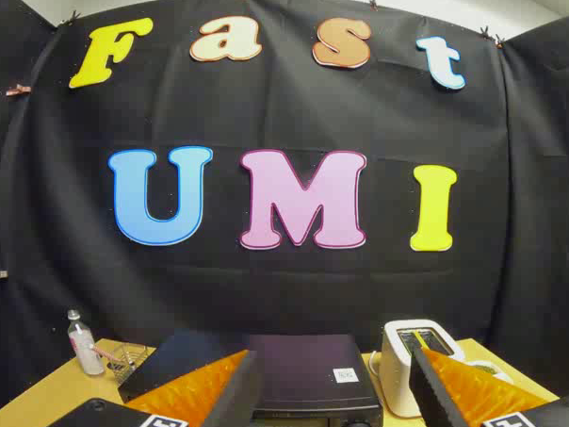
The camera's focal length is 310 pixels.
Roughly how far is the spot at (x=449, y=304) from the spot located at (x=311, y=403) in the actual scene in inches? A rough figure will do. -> 32
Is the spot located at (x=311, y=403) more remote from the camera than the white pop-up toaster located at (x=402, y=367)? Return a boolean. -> False
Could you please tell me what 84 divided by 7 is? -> 12
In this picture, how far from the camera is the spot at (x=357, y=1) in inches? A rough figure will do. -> 36
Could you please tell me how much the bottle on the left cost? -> The photo can't show its price.
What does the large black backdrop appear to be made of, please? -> Fabric
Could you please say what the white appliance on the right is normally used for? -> Toasting bread
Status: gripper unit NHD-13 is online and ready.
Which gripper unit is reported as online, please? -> NHD-13
